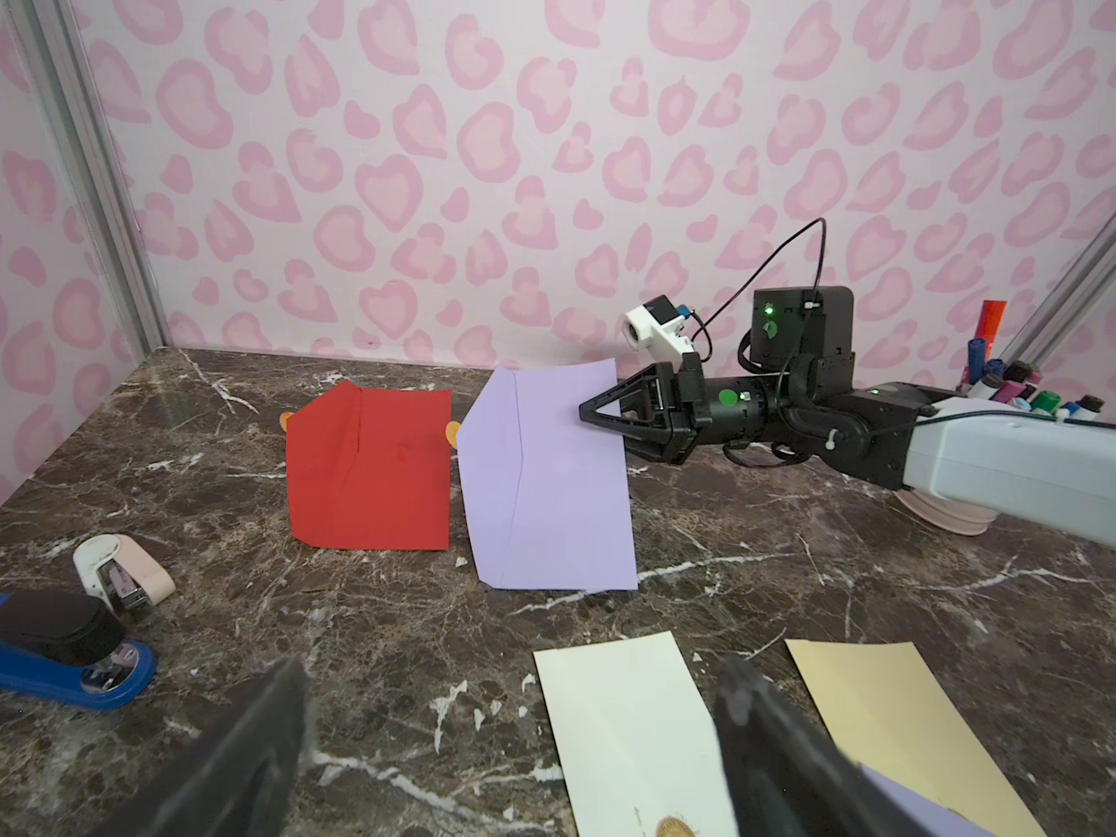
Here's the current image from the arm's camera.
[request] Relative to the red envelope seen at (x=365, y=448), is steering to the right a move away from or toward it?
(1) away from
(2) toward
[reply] (1)
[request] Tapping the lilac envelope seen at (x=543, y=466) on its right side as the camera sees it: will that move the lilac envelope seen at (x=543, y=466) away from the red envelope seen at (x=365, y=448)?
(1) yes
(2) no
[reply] (2)
